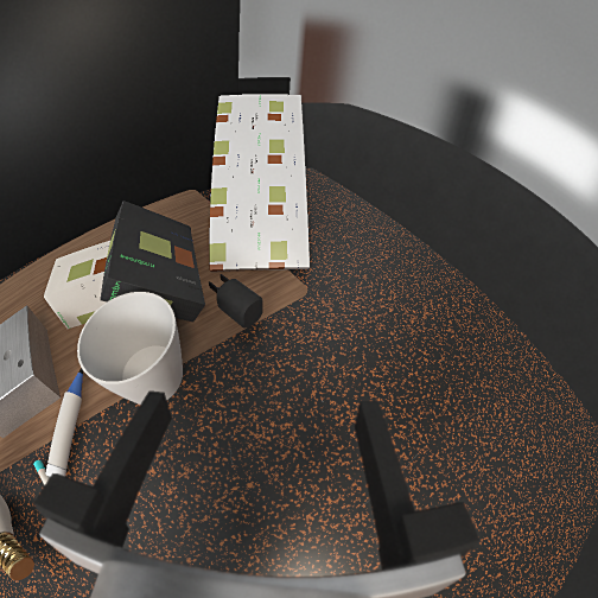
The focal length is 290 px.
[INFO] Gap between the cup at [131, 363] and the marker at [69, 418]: 1.3 inches
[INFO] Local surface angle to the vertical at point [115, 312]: 7°
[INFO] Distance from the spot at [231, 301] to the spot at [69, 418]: 6.2 inches
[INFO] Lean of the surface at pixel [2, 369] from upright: 90°
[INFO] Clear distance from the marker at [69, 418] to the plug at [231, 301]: 5.0 inches
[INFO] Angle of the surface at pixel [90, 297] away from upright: 0°
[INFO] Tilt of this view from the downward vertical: 43°
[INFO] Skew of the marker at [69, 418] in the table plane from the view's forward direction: 8°
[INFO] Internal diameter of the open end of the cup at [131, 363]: 2.7 inches
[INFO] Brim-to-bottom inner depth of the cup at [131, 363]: 2.0 inches
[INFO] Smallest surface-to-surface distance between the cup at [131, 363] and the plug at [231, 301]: 1.8 inches
